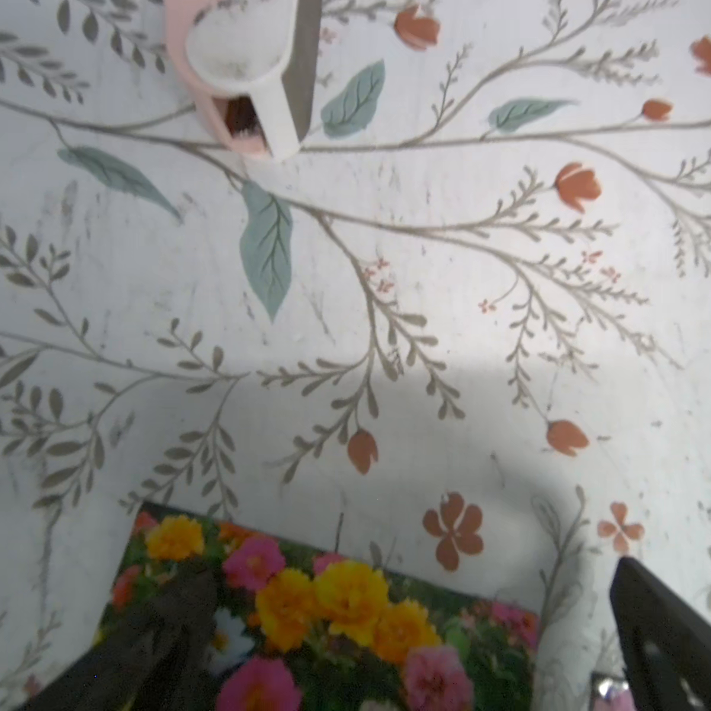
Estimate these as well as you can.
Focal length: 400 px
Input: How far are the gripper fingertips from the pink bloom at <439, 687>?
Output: Approx. 2.8 cm
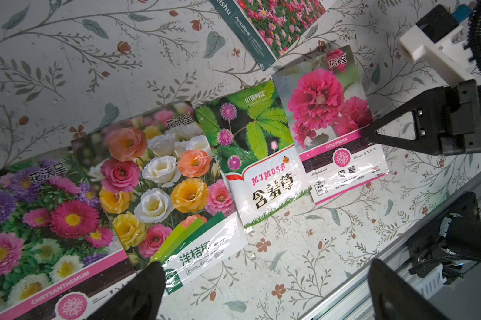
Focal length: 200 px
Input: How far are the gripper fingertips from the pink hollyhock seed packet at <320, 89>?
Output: Approx. 23.8 cm
